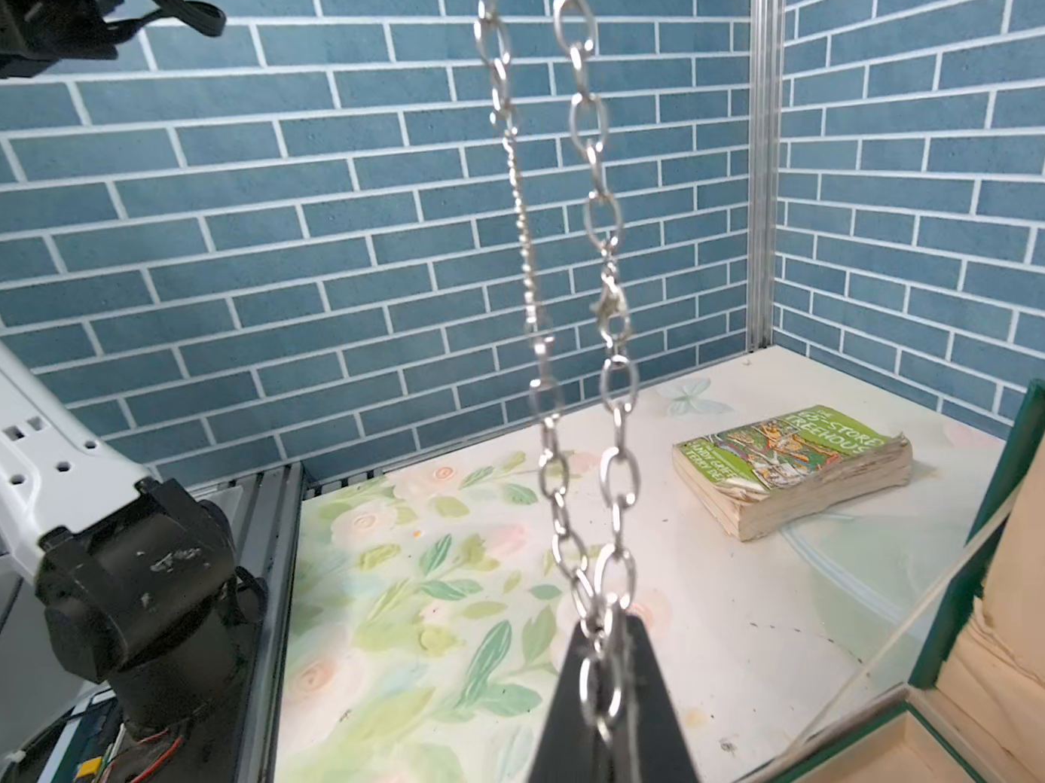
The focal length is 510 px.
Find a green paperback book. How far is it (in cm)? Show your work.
Position in the image: (772, 470)
Endpoints: (698, 496), (897, 435)
Apparent size = √((897 - 698)² + (496 - 435)²) = 208 px
Physical size ≈ 21.5 cm
Distance from the camera = focal length × physical size / apparent size = 510 × 21.5 / 208 = 52.7 cm
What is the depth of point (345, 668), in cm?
38.1
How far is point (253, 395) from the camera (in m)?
0.589
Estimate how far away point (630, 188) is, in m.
0.725
